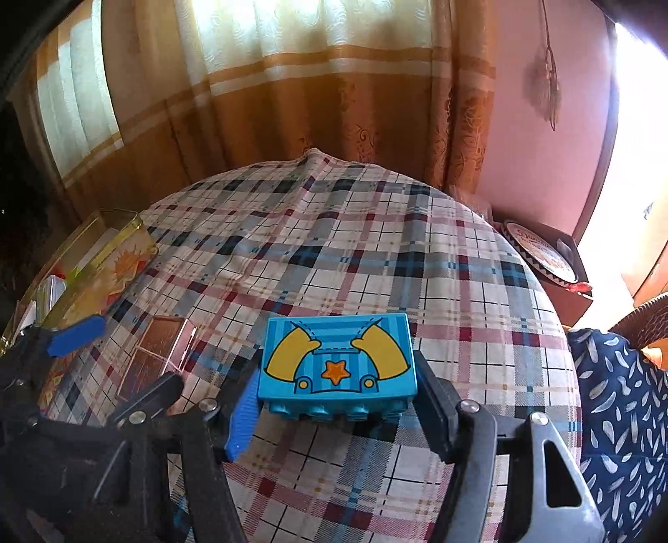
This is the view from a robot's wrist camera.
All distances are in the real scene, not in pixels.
Question: Please give distance of pixel x=226, y=342 from pixel x=326, y=117. Round it.
Answer: It's about 52 centimetres.

Question: How much distance separates the camera from the tabletop at x=334, y=234? Round it.
Answer: The camera is 22 centimetres from the tabletop at x=334, y=234.

Question: Give me the depth of the pink wall at x=535, y=167. Round it.
Answer: Around 50 centimetres.

Question: Need depth of pixel x=233, y=486 from the camera. Round it.
Answer: It's roughly 9 centimetres from the lens.

Question: How far does the camera sit from pixel x=352, y=178? Round it.
Answer: Maybe 27 centimetres.

